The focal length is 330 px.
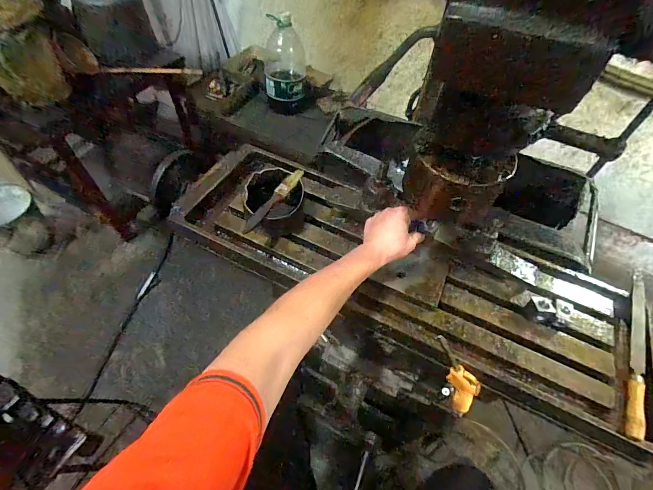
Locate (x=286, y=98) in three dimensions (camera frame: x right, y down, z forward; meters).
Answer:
(-0.180, -0.650, 1.456)

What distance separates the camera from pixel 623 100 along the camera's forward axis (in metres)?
1.198

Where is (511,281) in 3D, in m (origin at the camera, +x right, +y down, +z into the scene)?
(0.291, 0.058, 0.515)

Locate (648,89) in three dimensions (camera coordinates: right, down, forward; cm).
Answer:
(110.4, -53.2, 112.2)

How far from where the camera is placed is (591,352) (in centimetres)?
47.4

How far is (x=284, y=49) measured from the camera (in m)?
1.337

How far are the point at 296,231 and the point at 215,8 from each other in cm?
182.8

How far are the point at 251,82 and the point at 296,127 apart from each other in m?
0.352

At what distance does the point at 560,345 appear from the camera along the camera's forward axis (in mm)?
472

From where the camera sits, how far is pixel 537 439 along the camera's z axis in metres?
1.189

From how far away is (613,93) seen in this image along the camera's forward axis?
47.66 inches

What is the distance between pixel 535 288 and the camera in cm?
50.6

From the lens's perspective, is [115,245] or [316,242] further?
[316,242]

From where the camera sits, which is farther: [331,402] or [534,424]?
[534,424]

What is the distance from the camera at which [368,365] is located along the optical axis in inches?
24.27

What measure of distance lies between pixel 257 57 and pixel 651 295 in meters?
2.230

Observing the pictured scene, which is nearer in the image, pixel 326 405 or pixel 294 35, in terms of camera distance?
pixel 326 405

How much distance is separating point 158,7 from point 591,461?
8.840 feet

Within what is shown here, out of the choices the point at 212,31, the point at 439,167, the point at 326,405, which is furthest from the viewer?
the point at 212,31

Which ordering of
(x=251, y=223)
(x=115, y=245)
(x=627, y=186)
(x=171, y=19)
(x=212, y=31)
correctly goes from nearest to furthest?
(x=115, y=245) < (x=251, y=223) < (x=627, y=186) < (x=171, y=19) < (x=212, y=31)

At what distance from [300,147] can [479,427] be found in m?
1.342

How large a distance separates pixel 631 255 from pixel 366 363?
1724 millimetres

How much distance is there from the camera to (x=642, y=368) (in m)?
0.459
